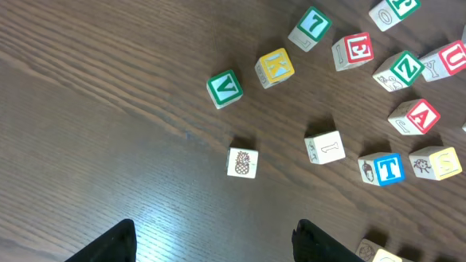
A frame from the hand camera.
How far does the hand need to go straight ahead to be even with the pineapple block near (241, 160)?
0.169 m
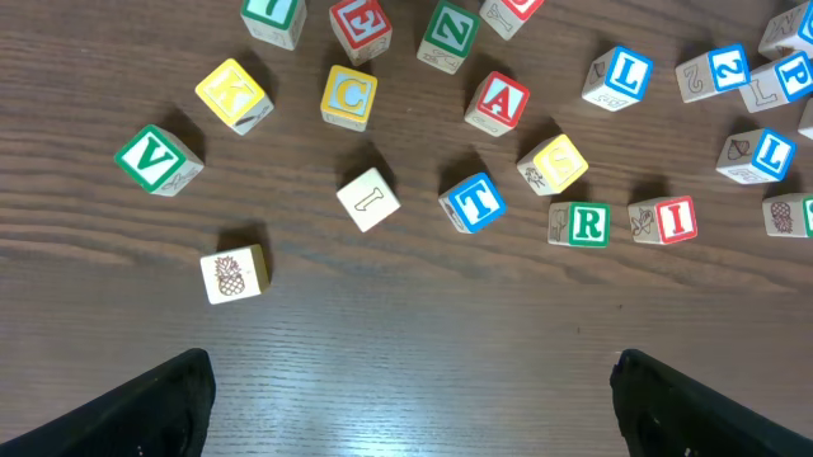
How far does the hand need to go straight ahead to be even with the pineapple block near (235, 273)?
0.140 m
